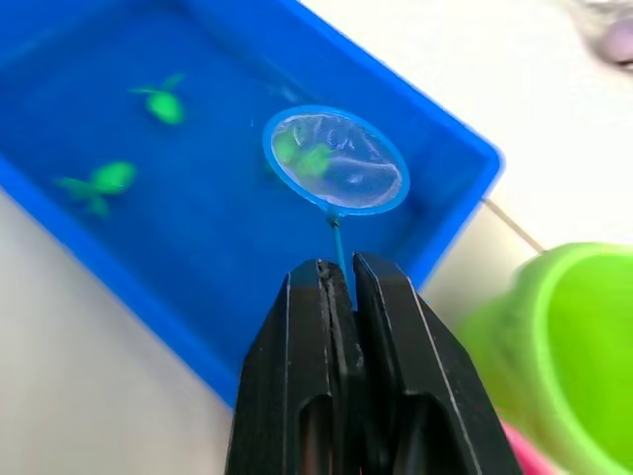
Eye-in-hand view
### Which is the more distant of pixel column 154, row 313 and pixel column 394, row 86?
pixel column 394, row 86

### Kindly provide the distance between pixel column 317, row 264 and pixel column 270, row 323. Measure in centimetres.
1.9

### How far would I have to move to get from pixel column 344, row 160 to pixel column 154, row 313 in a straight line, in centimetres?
11.8

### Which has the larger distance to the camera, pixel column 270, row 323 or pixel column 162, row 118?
pixel column 162, row 118

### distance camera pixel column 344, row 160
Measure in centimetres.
20.5

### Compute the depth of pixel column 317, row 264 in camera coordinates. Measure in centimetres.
8.2

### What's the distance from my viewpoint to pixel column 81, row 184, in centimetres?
21.5

